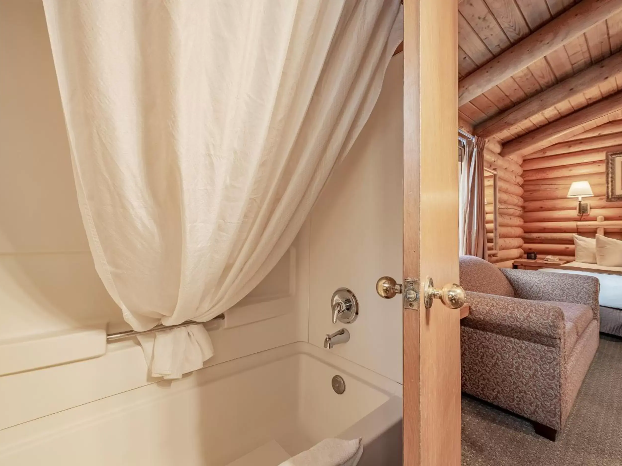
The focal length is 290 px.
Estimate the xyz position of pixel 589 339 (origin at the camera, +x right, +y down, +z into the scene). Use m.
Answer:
(1.84, 0.71, 2.00)

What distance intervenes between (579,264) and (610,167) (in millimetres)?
1711

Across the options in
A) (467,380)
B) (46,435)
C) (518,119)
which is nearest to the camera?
(46,435)

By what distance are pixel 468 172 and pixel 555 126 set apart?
1.77 metres

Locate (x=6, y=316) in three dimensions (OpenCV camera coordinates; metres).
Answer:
(-0.89, 0.24, 0.82)

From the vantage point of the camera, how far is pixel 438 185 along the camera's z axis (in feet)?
2.51

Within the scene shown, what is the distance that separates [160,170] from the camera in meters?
0.71

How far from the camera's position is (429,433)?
65cm

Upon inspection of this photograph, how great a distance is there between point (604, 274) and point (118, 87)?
4.40 metres

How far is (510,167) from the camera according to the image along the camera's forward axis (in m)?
4.89

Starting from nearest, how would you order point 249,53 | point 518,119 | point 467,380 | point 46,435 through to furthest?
point 249,53 < point 46,435 < point 467,380 < point 518,119

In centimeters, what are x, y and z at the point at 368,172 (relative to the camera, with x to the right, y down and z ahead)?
(23, -24, 116)

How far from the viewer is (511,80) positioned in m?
3.18

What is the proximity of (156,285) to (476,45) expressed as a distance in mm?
2998

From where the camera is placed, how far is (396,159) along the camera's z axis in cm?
108

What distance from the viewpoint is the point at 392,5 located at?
3.17 ft

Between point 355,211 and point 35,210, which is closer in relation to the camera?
point 35,210

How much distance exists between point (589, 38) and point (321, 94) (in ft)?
11.2

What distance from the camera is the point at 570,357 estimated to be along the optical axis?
5.03 ft

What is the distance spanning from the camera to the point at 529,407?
1.52 m

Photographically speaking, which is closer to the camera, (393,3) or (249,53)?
(249,53)

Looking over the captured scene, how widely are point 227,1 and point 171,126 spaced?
0.95 ft
